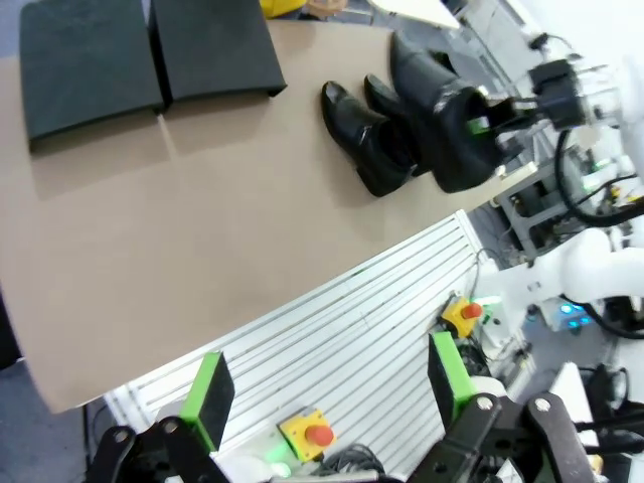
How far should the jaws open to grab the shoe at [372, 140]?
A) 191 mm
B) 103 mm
B)
